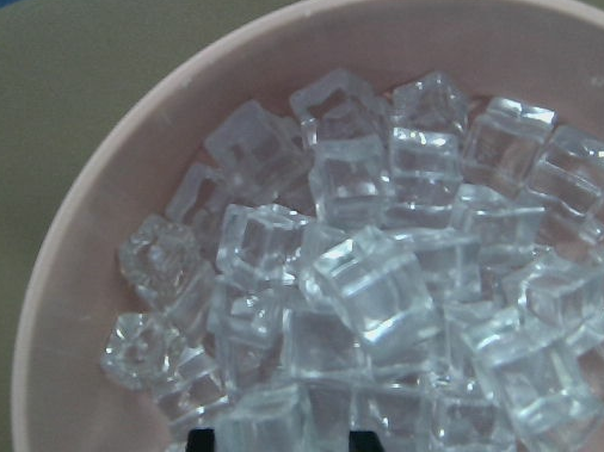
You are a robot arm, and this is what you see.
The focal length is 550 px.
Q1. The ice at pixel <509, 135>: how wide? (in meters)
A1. About 0.022 meters

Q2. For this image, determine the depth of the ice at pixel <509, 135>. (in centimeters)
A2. About 17.3 centimeters

